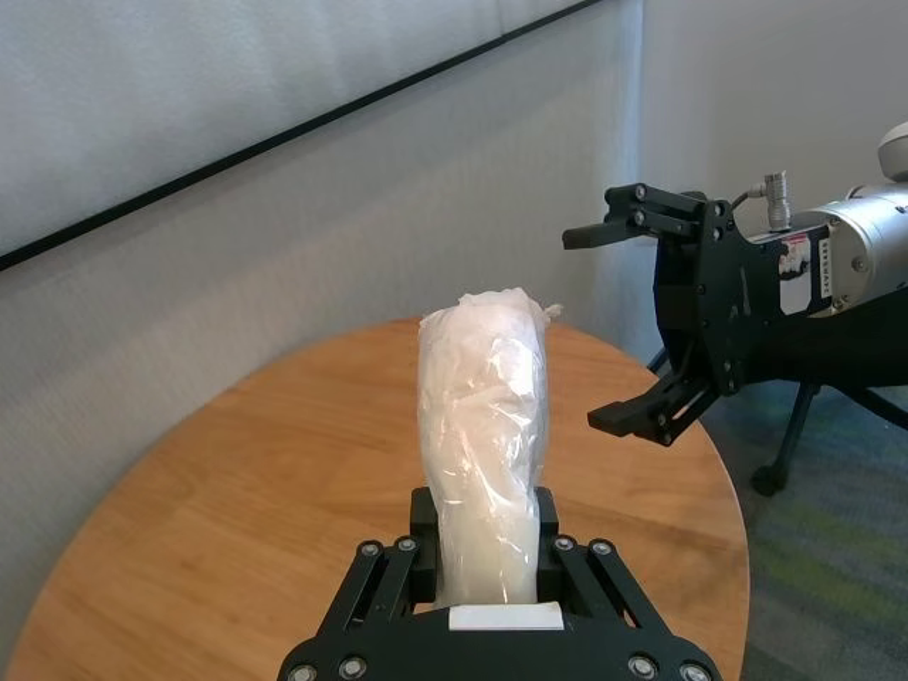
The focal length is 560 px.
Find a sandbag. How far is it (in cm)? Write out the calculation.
Position in the image: (483, 427)
Edges: (420, 442), (543, 453)
Apparent size = √((543 - 420)² + (453 - 442)²) = 123 px
Real size ≈ 3.6 cm
Depth = focal length · real size / apparent size = 560 · 3.6 / 123 = 16.4 cm
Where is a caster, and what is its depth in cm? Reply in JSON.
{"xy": [769, 480], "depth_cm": 121.7}
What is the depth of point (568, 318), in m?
1.246
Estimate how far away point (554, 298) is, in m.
1.183
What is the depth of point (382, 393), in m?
0.608
